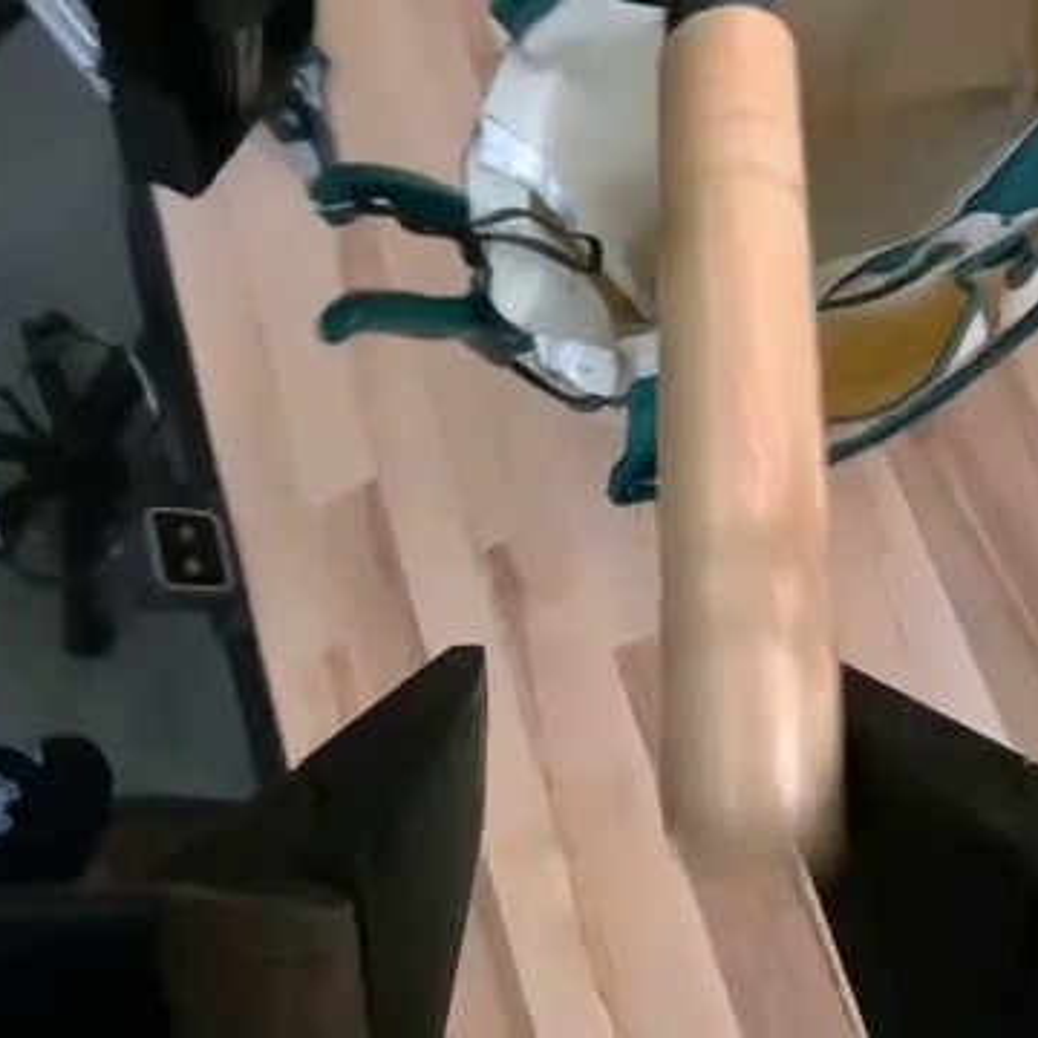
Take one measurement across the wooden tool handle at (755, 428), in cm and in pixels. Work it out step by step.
Physical span ≈ 1.6 cm
Endpoints: (662, 430), (824, 427)
Span in the image = √((824 - 662)² + (430 - 427)²) = 162 px
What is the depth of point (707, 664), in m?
0.082
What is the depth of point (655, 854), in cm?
38.2
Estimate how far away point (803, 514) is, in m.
0.086
